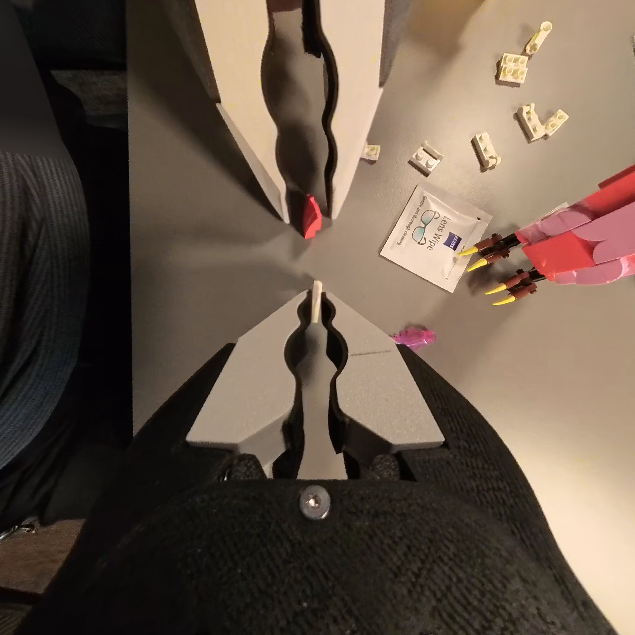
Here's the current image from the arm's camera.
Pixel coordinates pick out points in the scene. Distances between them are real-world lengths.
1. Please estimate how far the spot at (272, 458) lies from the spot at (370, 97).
Straight line: 147 millimeters.
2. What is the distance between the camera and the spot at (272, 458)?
Close to 74 millimeters.
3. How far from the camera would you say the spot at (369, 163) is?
Estimated at 170 millimeters.
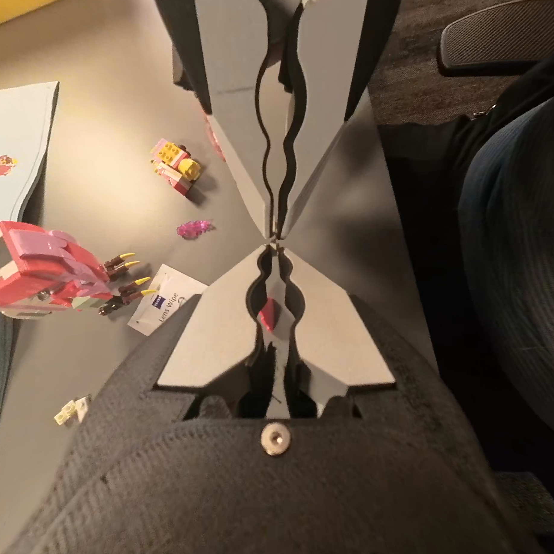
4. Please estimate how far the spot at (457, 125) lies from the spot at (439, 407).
Straight line: 342 millimeters.
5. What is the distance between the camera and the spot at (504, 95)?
Close to 267 millimeters.
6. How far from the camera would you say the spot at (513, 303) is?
Estimated at 181 millimeters.
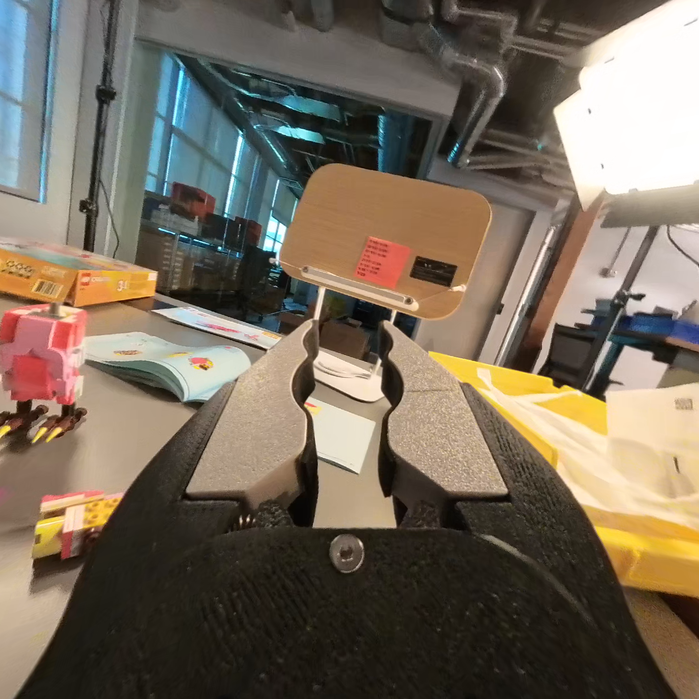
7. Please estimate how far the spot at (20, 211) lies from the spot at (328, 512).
Straight line: 3852 millimeters.
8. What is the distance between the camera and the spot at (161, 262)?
Close to 3476 millimeters.
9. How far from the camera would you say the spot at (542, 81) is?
Estimated at 2679 millimeters.
